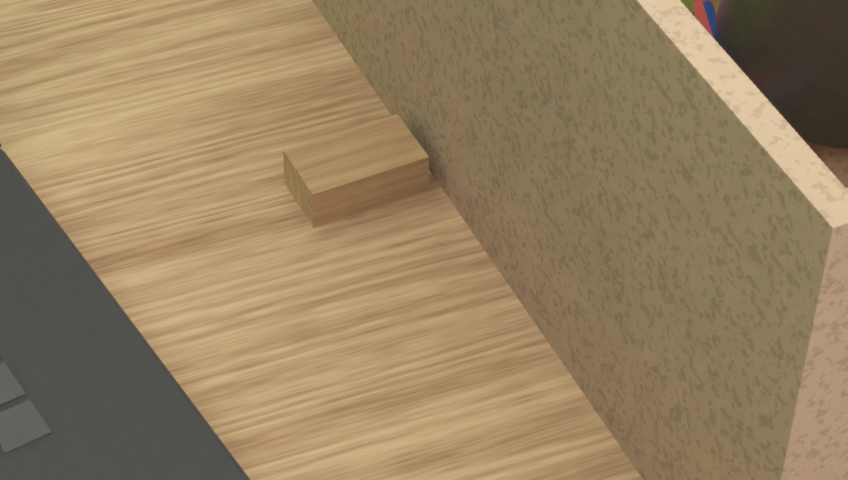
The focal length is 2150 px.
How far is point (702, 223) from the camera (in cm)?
59.3
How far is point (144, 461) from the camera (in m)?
0.674
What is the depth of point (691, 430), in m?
0.641
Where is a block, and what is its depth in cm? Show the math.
Position in the image: (355, 170)
Opposite edges: (290, 191), (422, 148)
Apparent span = sqrt((422 - 290)**2 + (191 - 148)**2) = 139 px
Actual span ~ 5.0 cm
Distance from the camera = focal length * actual span / apparent span = 2150 * 5.0 / 139 = 77.3 cm
